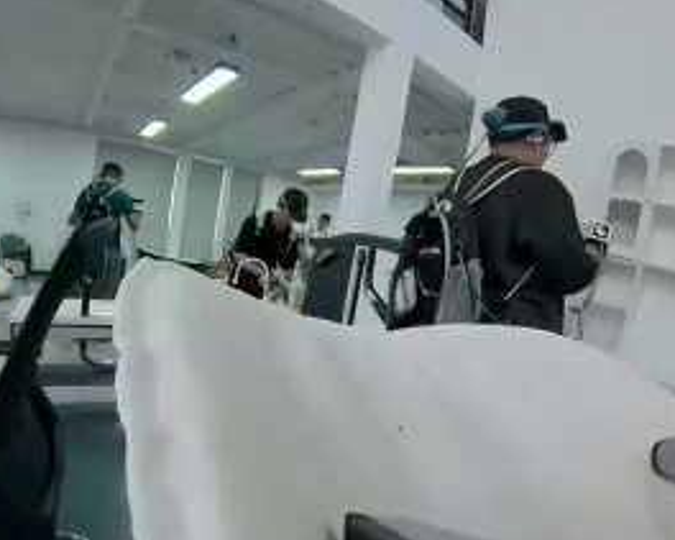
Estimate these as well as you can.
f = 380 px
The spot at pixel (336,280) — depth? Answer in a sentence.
The camera sees the spot at pixel (336,280) at a depth of 1.85 meters.
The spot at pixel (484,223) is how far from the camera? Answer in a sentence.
The spot at pixel (484,223) has a depth from the camera of 1.06 meters.
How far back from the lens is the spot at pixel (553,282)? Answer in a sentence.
The spot at pixel (553,282) lies at roughly 1.03 meters from the camera.
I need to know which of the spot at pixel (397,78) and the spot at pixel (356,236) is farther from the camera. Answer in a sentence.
Out of the spot at pixel (397,78) and the spot at pixel (356,236), the one further from the camera is the spot at pixel (397,78).
